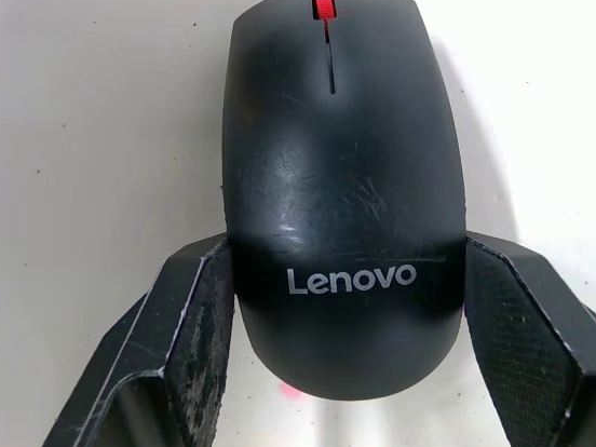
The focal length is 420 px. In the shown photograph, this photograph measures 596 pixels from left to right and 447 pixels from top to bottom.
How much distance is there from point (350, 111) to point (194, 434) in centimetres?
6.7

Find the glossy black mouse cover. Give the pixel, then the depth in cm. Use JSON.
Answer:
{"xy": [340, 166], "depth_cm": 8.6}

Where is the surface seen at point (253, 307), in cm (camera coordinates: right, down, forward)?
(-1.0, 1.8, 9.1)

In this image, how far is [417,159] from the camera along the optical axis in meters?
0.089

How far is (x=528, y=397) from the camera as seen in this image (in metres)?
0.065

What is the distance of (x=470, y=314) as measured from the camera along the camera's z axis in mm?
89

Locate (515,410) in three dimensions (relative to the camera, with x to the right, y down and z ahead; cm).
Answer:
(3.6, 3.1, 6.9)

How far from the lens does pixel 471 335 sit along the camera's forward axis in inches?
3.49

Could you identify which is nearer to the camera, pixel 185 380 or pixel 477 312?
pixel 185 380

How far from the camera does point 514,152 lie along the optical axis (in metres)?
0.124

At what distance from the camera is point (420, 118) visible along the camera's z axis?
93 millimetres

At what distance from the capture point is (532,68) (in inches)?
5.12

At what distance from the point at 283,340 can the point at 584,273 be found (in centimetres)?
8.7

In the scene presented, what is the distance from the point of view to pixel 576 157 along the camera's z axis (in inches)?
4.82

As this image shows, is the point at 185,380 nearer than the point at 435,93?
Yes

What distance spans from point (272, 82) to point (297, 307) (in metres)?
0.051

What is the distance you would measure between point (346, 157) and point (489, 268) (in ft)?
0.115

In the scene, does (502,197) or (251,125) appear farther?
(502,197)
